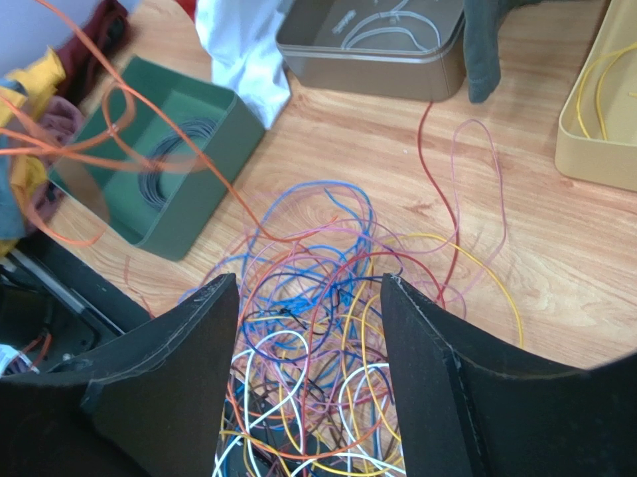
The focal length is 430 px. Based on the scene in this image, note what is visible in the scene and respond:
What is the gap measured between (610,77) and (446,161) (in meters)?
0.14

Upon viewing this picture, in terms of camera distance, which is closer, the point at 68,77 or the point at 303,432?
the point at 303,432

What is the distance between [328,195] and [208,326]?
301 millimetres

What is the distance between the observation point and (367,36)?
0.46 metres

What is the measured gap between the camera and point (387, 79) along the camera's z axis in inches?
15.63

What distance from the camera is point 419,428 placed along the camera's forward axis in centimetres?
9.7

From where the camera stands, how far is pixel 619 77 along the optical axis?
13.35 inches

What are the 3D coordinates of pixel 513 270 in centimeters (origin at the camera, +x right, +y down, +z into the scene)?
(14.5, 2.4, 32.0)

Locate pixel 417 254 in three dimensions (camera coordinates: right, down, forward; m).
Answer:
(0.081, 0.013, 0.353)

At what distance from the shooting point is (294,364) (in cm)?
35.9

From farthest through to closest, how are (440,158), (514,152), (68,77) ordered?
(68,77), (440,158), (514,152)

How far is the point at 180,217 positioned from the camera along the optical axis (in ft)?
1.38

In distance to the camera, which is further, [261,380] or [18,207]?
[18,207]

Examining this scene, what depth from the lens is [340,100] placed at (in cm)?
44.7

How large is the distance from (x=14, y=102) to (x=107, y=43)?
7.30 inches

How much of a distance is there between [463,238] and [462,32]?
0.558 ft

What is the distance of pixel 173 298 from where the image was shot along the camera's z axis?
0.44m

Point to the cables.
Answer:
(328, 199)
